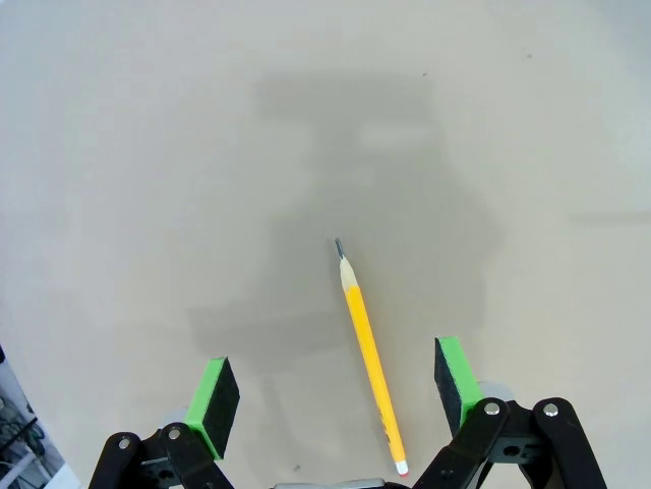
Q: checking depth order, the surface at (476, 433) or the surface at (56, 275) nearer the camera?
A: surface at (476, 433)
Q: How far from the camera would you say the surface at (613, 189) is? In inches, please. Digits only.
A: 6.2
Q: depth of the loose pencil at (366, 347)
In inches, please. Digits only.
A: 7.1
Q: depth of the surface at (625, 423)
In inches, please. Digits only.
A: 7.7
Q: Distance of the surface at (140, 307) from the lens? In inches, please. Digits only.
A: 7.6
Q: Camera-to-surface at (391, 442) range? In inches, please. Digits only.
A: 7.8
